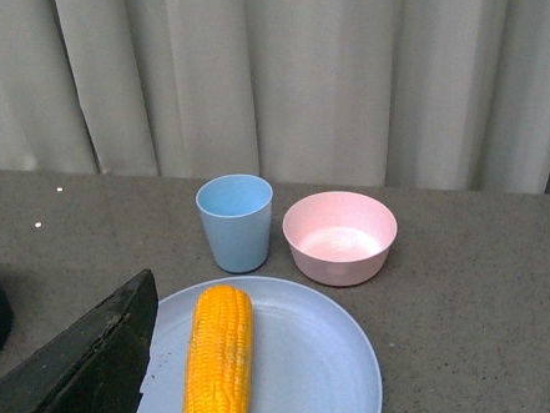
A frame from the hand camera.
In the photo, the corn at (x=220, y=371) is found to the left of the gripper.
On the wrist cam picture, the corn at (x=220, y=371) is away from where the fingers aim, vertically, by 9.5 inches down.
